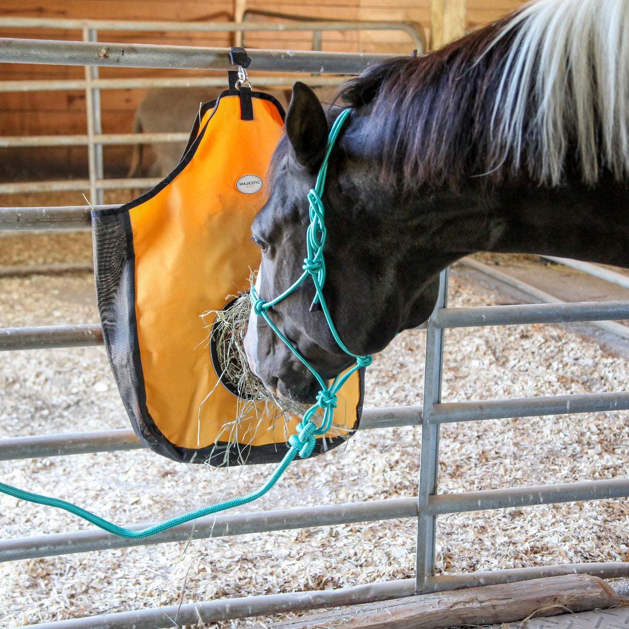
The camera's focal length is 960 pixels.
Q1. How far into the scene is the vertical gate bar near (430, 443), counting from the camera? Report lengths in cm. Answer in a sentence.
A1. The camera sees the vertical gate bar near (430, 443) at a depth of 202 centimeters.

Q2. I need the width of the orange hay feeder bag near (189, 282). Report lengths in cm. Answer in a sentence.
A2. The real width of the orange hay feeder bag near (189, 282) is roughly 51 centimeters.

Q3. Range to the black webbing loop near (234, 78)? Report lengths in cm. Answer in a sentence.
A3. Seen from the camera, the black webbing loop near (234, 78) lies at a depth of 181 centimeters.

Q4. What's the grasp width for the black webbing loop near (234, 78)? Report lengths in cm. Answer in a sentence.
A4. The breadth of the black webbing loop near (234, 78) is about 3 centimeters.

